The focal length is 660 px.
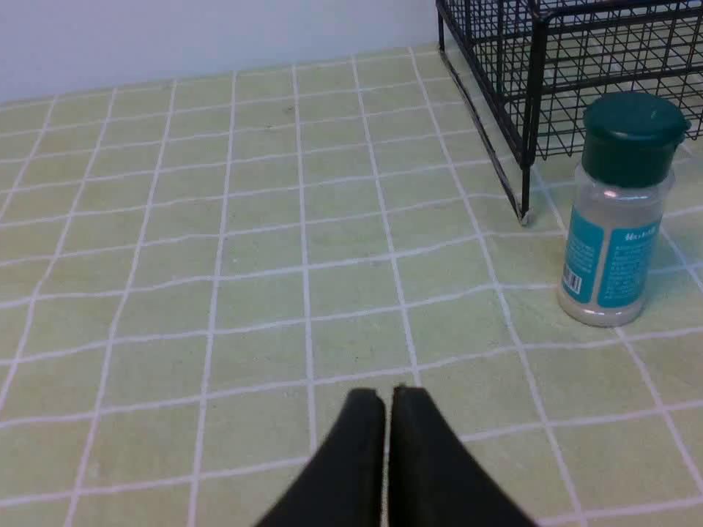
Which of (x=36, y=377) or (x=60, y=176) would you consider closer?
(x=36, y=377)

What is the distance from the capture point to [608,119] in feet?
0.824

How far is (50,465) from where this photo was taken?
0.280 m

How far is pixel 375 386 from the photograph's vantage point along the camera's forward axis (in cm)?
29.2

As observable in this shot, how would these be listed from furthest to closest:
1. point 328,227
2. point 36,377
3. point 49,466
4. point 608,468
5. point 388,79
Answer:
point 388,79 > point 328,227 > point 36,377 > point 49,466 > point 608,468

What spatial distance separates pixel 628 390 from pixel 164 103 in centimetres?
40.1

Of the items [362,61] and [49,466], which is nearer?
[49,466]

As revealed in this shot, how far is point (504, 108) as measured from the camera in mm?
373

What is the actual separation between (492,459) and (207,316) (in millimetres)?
159

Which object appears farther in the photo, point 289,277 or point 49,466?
point 289,277

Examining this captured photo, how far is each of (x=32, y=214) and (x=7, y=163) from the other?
0.077m

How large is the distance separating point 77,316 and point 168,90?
0.251m

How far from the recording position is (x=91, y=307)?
35.2cm

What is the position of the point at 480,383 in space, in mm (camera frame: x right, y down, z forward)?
(57, 53, 287)

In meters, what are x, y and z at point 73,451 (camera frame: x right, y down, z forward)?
(-0.118, 0.080, 0.285)

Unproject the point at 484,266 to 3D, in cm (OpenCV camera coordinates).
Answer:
(6.9, 0.1, 34.2)

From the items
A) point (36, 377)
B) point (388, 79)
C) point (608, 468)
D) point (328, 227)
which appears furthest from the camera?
point (388, 79)

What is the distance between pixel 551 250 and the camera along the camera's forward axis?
34.6 centimetres

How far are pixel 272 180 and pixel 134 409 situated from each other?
180 millimetres

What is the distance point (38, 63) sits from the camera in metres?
0.538

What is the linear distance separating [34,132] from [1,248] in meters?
0.142

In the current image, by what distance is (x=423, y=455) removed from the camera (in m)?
0.089

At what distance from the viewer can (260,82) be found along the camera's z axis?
20.90 inches
